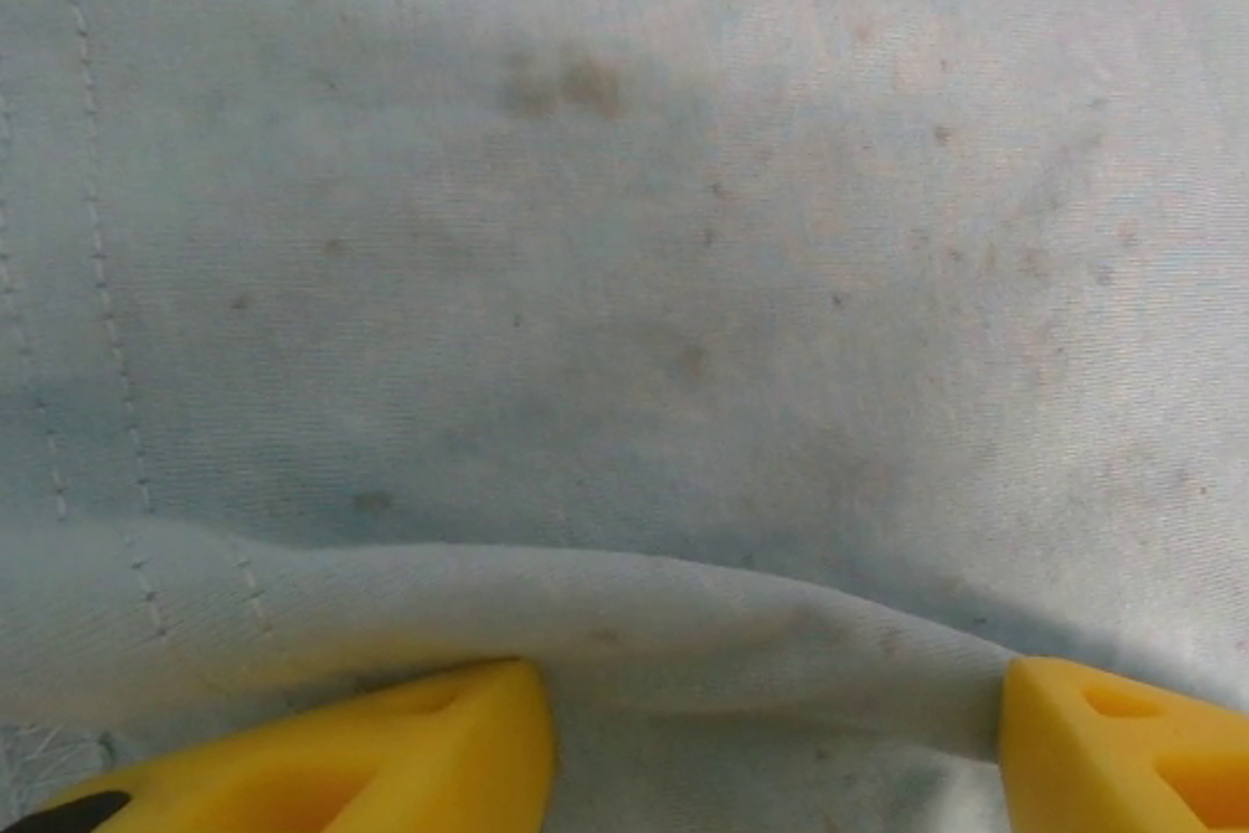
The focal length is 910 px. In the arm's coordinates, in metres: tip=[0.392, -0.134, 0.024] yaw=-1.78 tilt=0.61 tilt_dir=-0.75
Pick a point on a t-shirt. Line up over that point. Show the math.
T-shirt: pixel (764, 230)
Spot straight below the gripper: (767, 710)
Offset right in the picture ≈ 0.002 m
Offset up in the picture ≈ 0.052 m
Picture right, in the arm's axes = (cos(yaw), sin(yaw)) = (cos(-1.78), sin(-1.78)) = (-0.208, -0.978)
Picture up, in the arm's axes = (-sin(yaw), cos(yaw)) = (0.978, -0.208)
Move = offset right × picture right + offset up × picture up = 0.002 × (-0.208, -0.978) + 0.052 × (0.978, -0.208) = (0.050, -0.013) m
Goal = tip + move = (0.392, -0.134) + (0.050, -0.013) = (0.442, -0.147) m
Distance to move = √(0.050² + (-0.013)²) = 0.052 m
Lined up already (within 0.02 m)? 0.052 ≥ 0.02, so no
